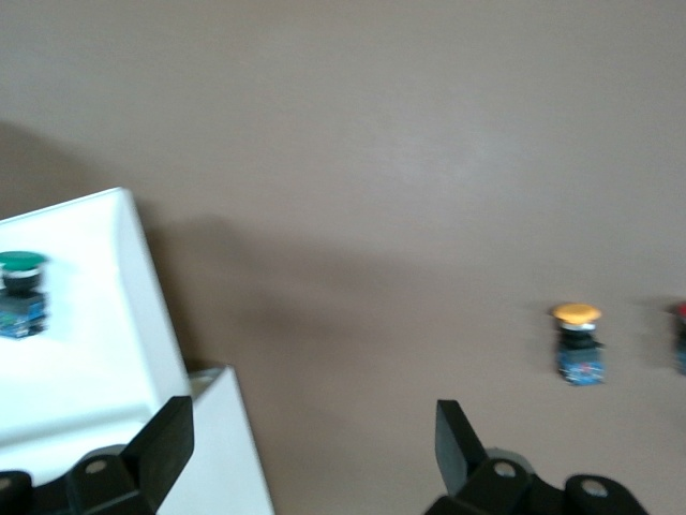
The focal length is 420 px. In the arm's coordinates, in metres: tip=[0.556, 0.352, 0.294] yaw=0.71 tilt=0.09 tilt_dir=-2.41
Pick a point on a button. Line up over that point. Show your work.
Button: pixel (21, 289)
Where the gripper would land: (357, 281)
Error right in the picture ≈ -0.317 m
Error up in the picture ≈ 0.007 m
Picture right, in the arm's axes = (cos(yaw), sin(yaw)) = (cos(0.71), sin(0.71)) = (0.758, 0.652)
Picture up, in the arm's axes = (-sin(yaw), cos(yaw)) = (-0.652, 0.758)
Move = error right * picture right + error up * picture up = -0.317 * (0.758, 0.652) + 0.007 * (-0.652, 0.758) = (-0.245, -0.201) m
Goal = tip + move = (0.556, 0.352) + (-0.245, -0.201) = (0.311, 0.151) m
Length of the move = sqrt((-0.245)^2 + (-0.201)^2) = 0.317 m
Lined up to begin with (within 0.02 m)? 0.317 >= 0.02, so no
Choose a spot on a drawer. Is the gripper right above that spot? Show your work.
Drawer: pixel (86, 344)
Where the gripper would land: (357, 281)
Error right in the picture ≈ -0.273 m
Error up in the picture ≈ -0.054 m
Picture right, in the arm's axes = (cos(yaw), sin(yaw)) = (cos(0.71), sin(0.71)) = (0.758, 0.652)
Picture up, in the arm's axes = (-sin(yaw), cos(yaw)) = (-0.652, 0.758)
Move = error right * picture right + error up * picture up = -0.273 * (0.758, 0.652) + (-0.054) * (-0.652, 0.758) = (-0.172, -0.219) m
Goal = tip + move = (0.556, 0.352) + (-0.172, -0.219) = (0.384, 0.133) m
Length of the move = sqrt((-0.172)^2 + (-0.219)^2) = 0.278 m
Lined up (within 0.02 m)? 0.278 >= 0.02, so no
